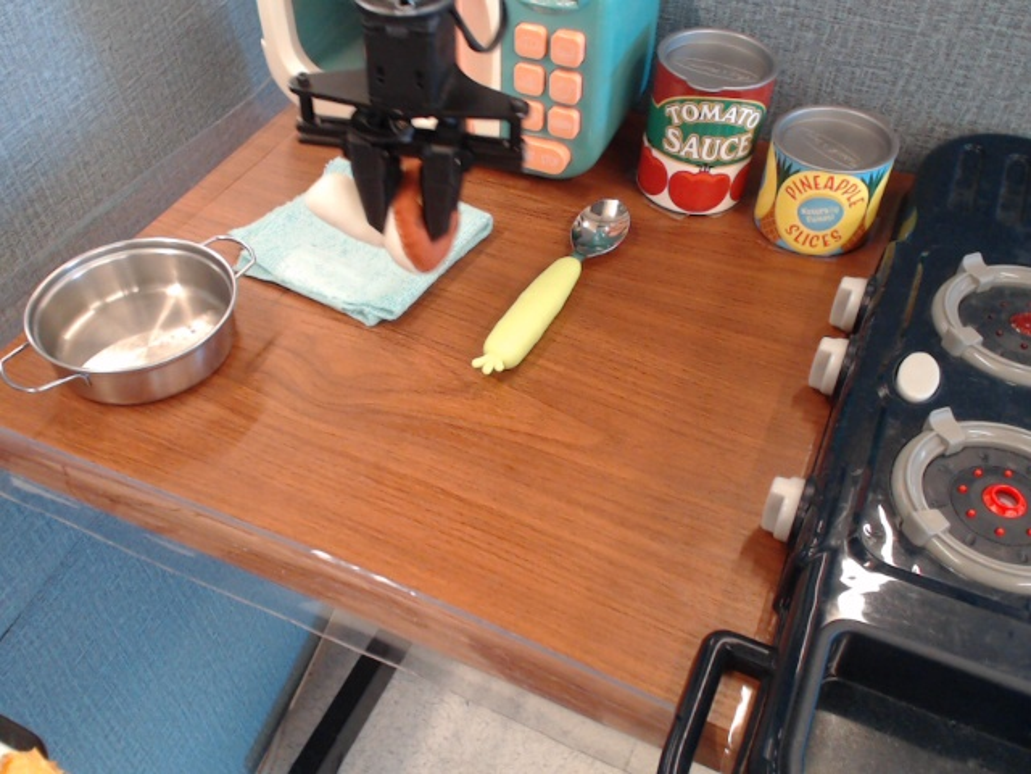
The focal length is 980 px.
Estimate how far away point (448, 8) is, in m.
0.376
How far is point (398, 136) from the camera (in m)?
0.423
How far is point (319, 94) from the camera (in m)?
0.411
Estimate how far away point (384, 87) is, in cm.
39.9
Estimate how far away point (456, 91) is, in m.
0.416
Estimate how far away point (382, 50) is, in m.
0.388
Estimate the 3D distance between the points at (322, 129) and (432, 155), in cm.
5.2
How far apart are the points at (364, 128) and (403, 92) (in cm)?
2.9
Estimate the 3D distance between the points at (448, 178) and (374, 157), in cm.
3.3
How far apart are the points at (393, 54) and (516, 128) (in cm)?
5.9
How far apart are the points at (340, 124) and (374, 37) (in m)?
0.053
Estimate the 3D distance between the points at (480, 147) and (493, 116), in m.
0.018
